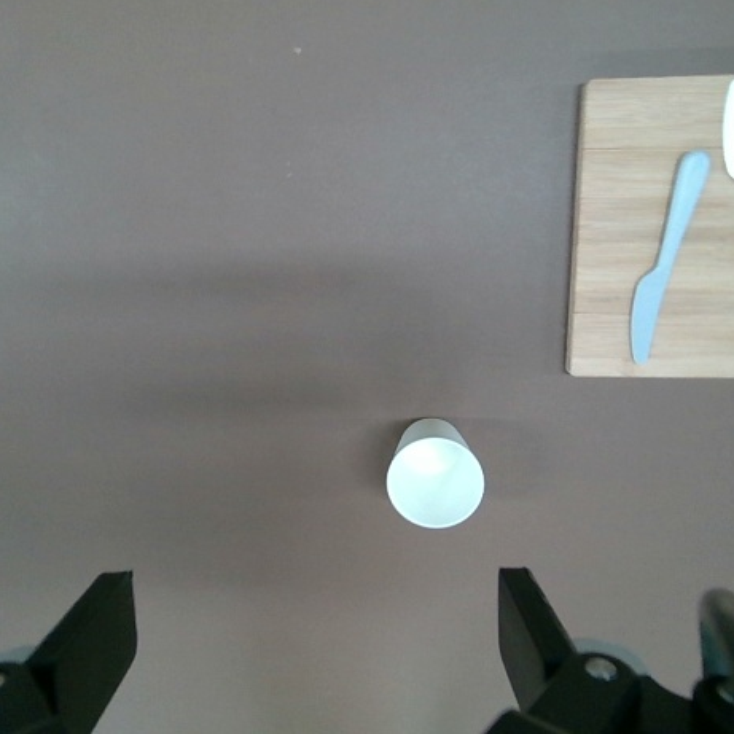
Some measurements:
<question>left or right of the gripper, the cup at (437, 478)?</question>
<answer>Right.</answer>
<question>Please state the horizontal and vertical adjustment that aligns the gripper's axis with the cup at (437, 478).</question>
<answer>7.9 centimeters to the right, 8.0 centimeters down.</answer>
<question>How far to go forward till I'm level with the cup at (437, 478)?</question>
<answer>33.1 centimeters.</answer>
